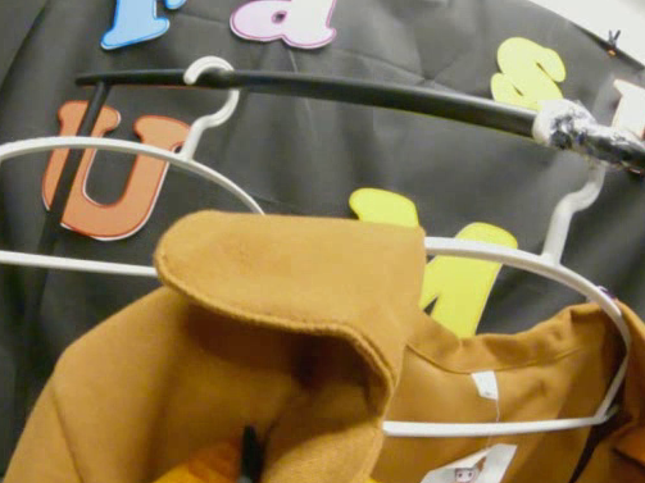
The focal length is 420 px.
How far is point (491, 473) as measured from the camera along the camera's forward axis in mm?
162

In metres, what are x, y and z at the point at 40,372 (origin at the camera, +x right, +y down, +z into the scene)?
(-0.545, 0.291, 0.635)

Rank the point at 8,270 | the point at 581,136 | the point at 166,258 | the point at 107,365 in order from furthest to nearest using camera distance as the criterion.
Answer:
1. the point at 8,270
2. the point at 581,136
3. the point at 107,365
4. the point at 166,258

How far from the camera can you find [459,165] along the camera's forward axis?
69.0 centimetres

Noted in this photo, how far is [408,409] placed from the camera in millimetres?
162

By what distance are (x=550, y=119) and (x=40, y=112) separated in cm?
83.9

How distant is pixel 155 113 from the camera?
657mm

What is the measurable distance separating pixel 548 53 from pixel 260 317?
2.996 ft

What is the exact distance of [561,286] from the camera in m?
0.679

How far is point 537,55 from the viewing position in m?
0.692

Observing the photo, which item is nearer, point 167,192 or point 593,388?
point 593,388

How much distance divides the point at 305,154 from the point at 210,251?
1.923 feet

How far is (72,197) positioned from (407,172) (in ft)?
1.915

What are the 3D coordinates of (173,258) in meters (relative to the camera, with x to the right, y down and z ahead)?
(-0.037, 0.005, 0.100)

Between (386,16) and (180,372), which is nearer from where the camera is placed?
(180,372)

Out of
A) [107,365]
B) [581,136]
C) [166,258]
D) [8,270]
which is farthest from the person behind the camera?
[8,270]

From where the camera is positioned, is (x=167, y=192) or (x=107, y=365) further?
(x=167, y=192)

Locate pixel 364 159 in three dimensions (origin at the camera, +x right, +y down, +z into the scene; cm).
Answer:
(7.2, -15.4, 67.6)

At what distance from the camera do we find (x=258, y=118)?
666mm

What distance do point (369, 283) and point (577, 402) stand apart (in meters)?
0.170

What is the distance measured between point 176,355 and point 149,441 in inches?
1.50

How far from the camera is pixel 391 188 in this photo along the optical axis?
675 millimetres

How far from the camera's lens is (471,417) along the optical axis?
0.169m
